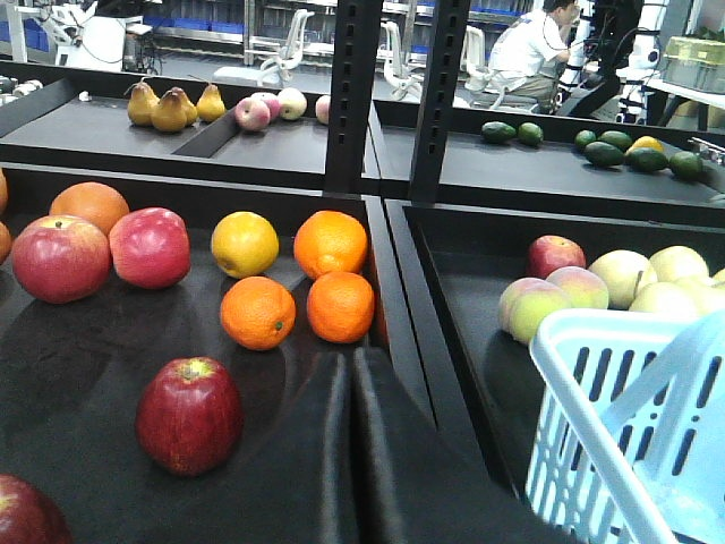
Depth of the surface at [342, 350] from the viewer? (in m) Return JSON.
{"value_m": 0.588}
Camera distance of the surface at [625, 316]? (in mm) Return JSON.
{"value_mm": 405}
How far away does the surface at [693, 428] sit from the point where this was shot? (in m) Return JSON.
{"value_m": 0.433}
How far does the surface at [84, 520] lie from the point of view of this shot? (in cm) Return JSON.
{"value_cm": 37.9}
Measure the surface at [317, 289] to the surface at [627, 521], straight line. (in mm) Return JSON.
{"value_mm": 377}
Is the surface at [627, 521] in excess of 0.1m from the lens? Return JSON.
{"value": true}
